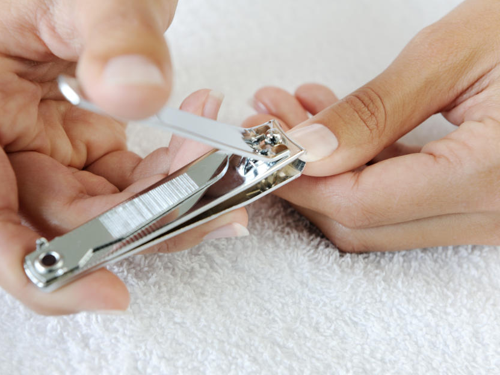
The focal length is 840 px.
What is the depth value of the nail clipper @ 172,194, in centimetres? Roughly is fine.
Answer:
~22 cm
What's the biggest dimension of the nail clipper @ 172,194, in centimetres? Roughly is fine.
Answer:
~8 cm
